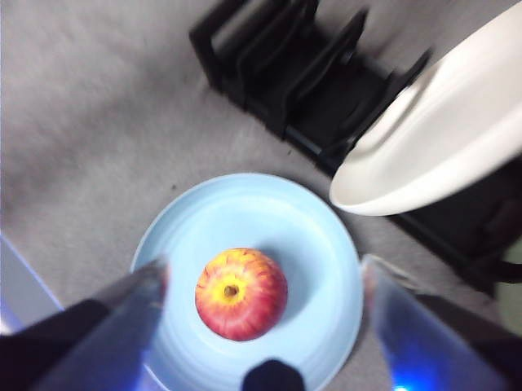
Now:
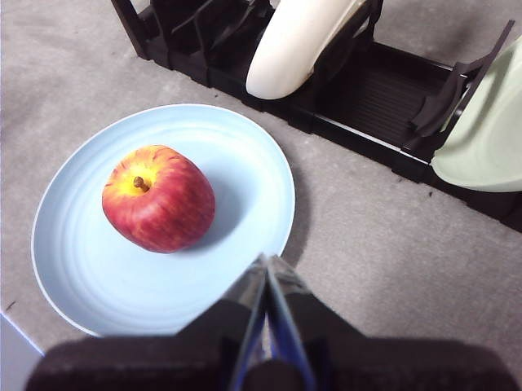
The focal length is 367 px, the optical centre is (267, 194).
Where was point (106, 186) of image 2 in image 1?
[198, 287]
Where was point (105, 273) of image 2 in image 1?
[188, 333]
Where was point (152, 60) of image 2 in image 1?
[225, 95]
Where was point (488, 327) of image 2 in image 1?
out of view
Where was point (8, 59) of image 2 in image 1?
[77, 70]
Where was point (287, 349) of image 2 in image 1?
on the gripper
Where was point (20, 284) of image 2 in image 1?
hidden
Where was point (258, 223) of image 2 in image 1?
[323, 308]
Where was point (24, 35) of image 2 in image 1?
[89, 38]
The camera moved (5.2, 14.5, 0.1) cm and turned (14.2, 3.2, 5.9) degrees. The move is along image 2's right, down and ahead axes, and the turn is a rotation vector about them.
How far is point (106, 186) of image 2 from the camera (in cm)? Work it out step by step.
In image 1: (198, 287)
Lens distortion: small
Without the rotation = (198, 287) rotated by (-14.2, -3.2, -5.9) degrees = (184, 403)
Shift in y = 403 − 186 = 217 px
Pixels from centre = 403 − 194 = 209 px
Depth = (focal length × move down − pixels from centre × move ahead) ÷ shift = (367 × 14.5 − 209 × 0.1) ÷ 217 = (5321.5 − 20.9) ÷ 217 = 5300.6 ÷ 217 = 24.4 cm
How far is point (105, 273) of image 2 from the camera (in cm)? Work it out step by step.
In image 1: (188, 333)
Lens distortion: small
Without the rotation = (188, 333) rotated by (-14.2, -3.2, -5.9) degrees = (175, 464)
Shift in y = 464 − 273 = 191 px
Pixels from centre = 464 − 194 = 270 px
Depth = (focal length × move down − pixels from centre × move ahead) ÷ shift = (367 × 14.5 − 270 × 0.1) ÷ 191 = (5321.5 − 27) ÷ 191 = 5294.5 ÷ 191 = 27.7 cm
